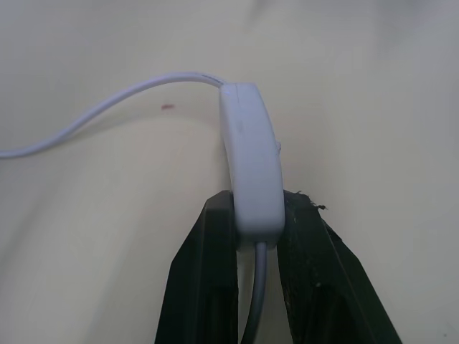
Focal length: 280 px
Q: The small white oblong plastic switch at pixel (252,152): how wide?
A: I'd say 1.4 centimetres.
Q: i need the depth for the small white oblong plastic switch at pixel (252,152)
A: I'd say 8.0 centimetres.
